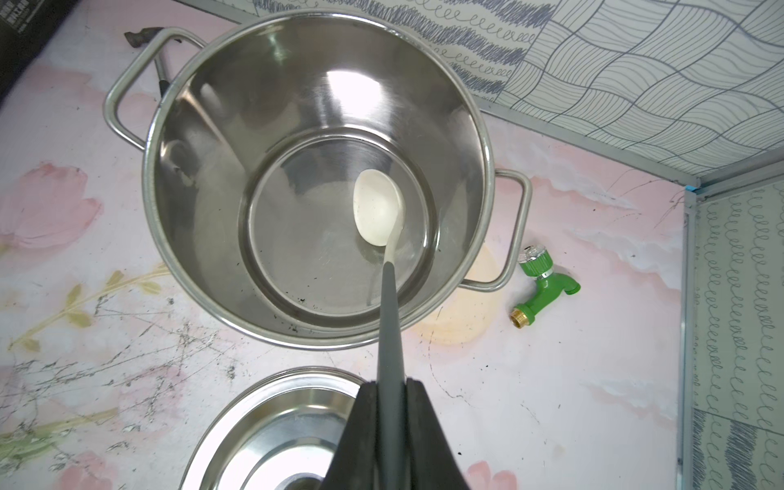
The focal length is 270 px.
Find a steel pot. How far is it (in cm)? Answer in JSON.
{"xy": [317, 96], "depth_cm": 32.2}
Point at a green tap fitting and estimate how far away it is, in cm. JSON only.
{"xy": [553, 283], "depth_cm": 36.4}
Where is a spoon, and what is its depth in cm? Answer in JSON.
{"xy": [379, 205], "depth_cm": 29.2}
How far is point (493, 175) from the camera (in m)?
0.222
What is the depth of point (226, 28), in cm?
42.3
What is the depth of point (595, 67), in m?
0.363
